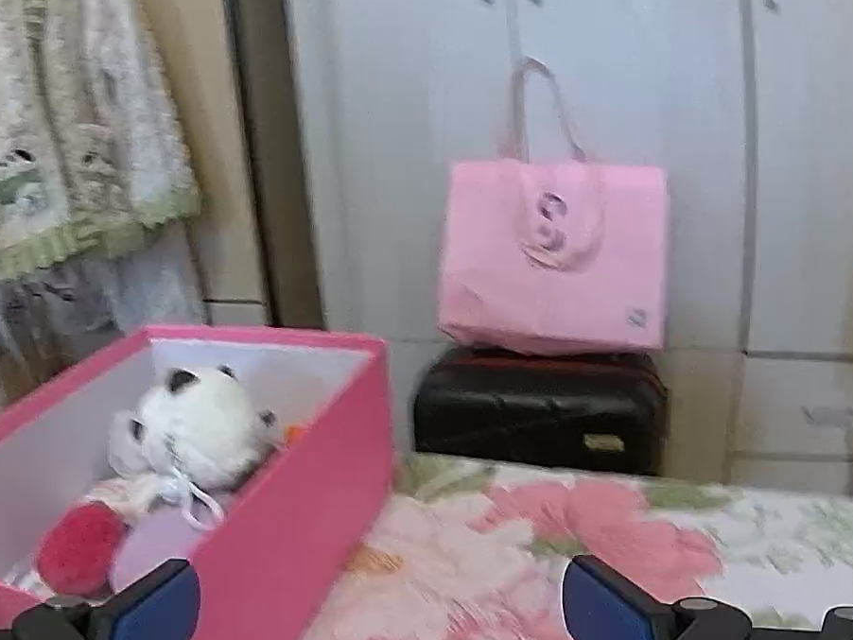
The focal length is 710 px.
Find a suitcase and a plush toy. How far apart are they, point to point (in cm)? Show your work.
Suitcase: at (581, 412), depth ≈ 90.9 cm
Plush toy: at (197, 434), depth ≈ 40.1 cm
Difference across the image ≈ 37.1 cm
Depth difference = 90.9 - 40.1 = 50.8 cm
Total distance = √(difference across the image² + depth difference²) = √(37.1² + 50.8²) = 62.9 cm
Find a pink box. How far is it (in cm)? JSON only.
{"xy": [270, 562], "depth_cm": 32.8}
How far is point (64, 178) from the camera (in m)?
1.011
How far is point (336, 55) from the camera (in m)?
1.004
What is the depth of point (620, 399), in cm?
90.1
